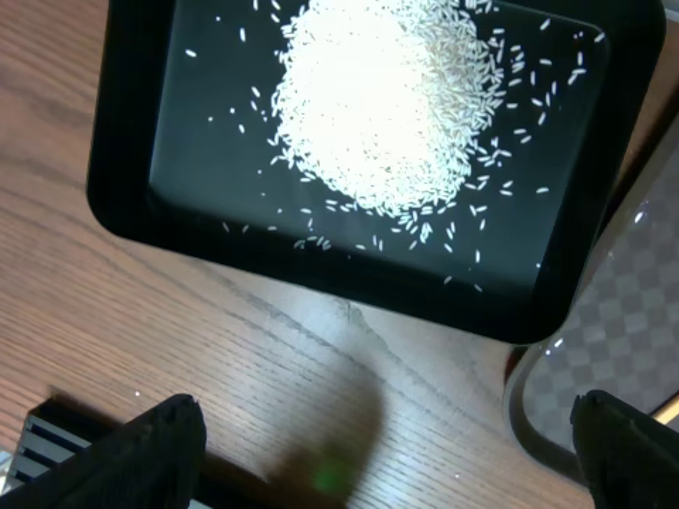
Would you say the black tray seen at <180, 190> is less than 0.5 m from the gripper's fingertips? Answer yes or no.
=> Yes
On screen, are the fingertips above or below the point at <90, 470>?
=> Above
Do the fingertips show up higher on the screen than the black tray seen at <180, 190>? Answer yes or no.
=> No
